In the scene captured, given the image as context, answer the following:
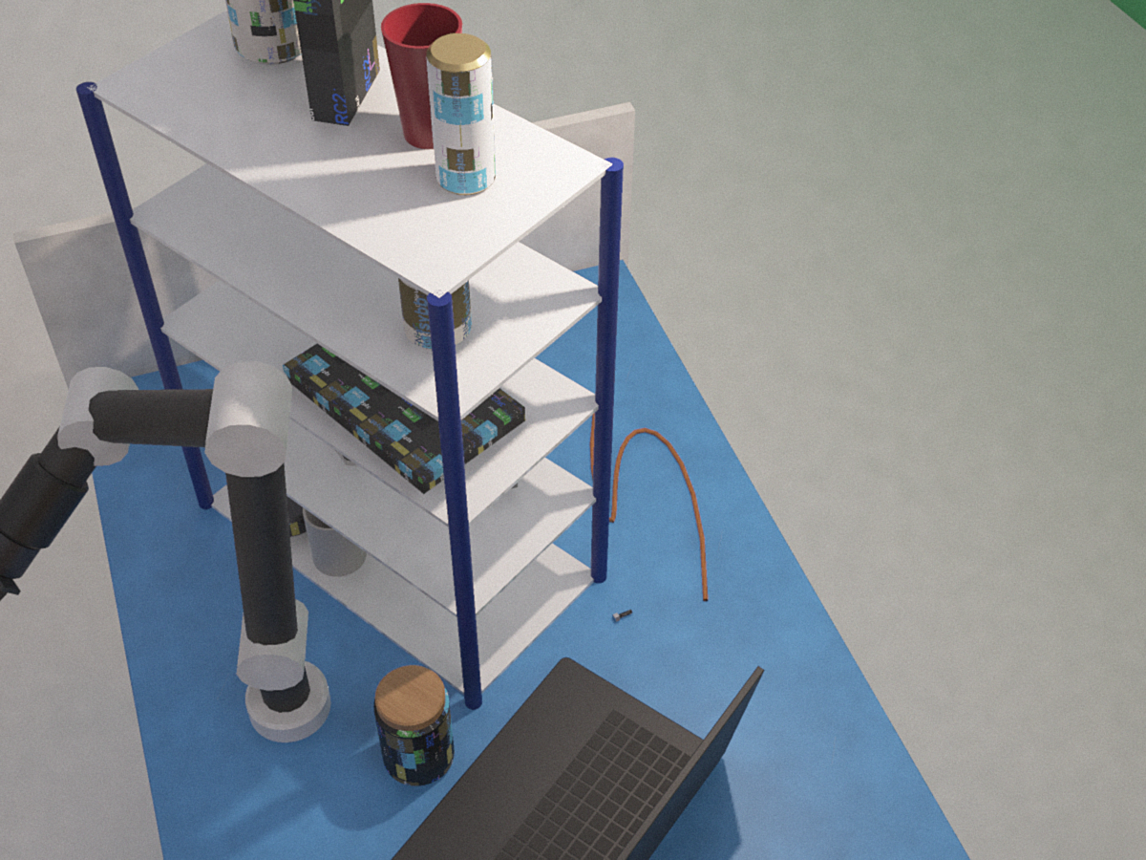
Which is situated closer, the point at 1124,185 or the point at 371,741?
the point at 371,741

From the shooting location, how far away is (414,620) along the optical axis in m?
1.713

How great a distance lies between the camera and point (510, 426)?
4.895 ft

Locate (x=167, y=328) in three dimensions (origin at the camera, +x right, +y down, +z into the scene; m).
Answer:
(-0.448, -0.112, 1.598)

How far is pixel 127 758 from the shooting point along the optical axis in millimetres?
2463

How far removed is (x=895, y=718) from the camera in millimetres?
2525

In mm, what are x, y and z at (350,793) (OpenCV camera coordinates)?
(-242, 394, 1569)

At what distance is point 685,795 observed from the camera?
146.2cm

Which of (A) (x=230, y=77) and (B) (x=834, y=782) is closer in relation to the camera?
(A) (x=230, y=77)

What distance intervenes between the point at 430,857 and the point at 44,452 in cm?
57.8

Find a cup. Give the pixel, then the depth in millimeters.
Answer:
(413, 62), 1232 millimeters

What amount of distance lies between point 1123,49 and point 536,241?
2.512m

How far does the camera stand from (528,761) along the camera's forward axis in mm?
1583

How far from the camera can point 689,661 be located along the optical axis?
1.684m

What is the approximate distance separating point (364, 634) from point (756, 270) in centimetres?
183.1

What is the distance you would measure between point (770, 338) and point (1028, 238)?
71.9 cm

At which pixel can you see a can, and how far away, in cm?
(462, 113), 119.9 cm

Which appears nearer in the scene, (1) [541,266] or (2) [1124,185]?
(1) [541,266]

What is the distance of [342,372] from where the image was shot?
1523 millimetres
